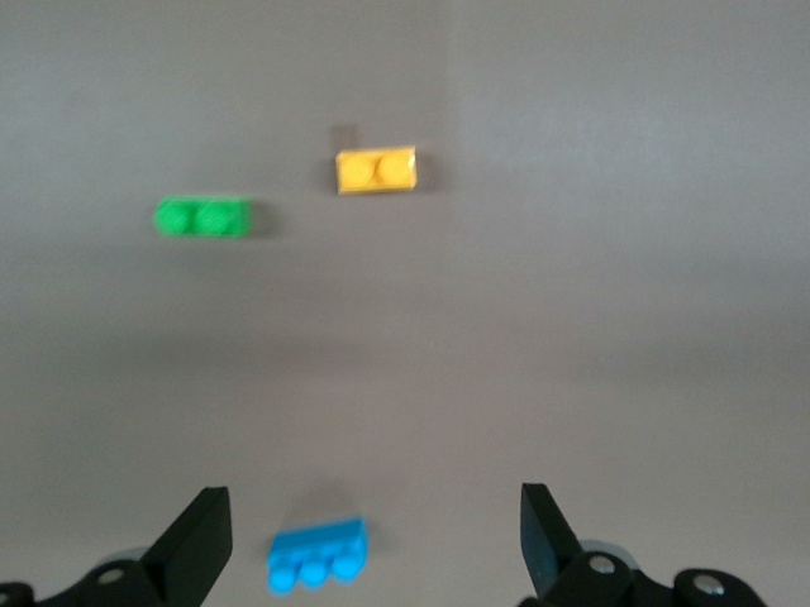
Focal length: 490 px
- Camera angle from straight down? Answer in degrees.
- 12 deg
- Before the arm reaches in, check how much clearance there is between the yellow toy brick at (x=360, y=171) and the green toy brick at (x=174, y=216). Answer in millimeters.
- 82mm
